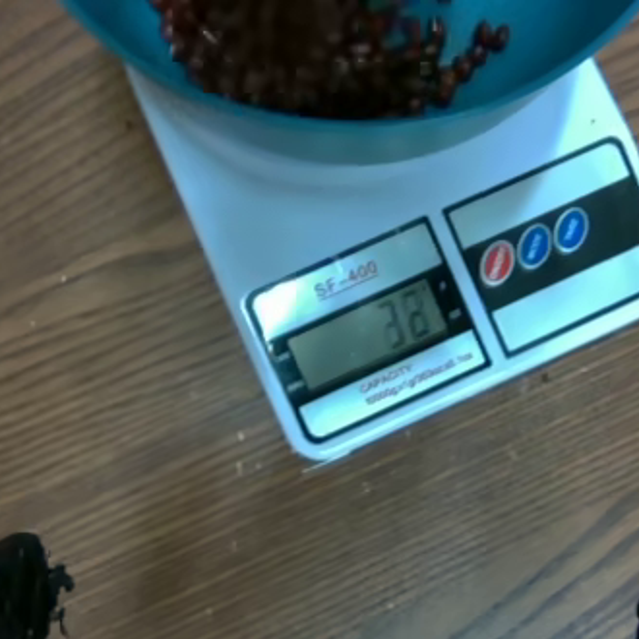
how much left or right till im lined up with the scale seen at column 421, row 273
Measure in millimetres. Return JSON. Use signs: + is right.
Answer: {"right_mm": 21}
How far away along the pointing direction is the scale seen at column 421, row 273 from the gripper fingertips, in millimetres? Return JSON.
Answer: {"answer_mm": 132}
